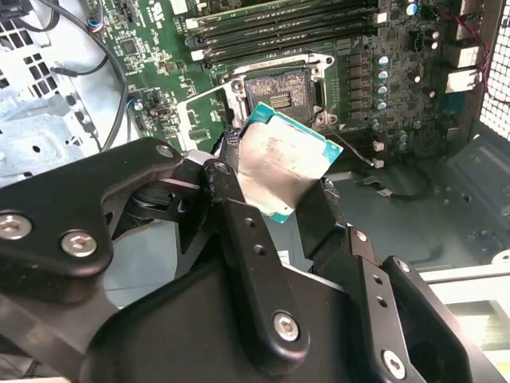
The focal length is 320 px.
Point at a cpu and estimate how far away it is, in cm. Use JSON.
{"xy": [283, 171], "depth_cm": 14.0}
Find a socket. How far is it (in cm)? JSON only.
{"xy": [283, 95], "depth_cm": 29.1}
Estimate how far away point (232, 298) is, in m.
0.070
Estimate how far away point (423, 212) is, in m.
0.275
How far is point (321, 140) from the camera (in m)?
0.140
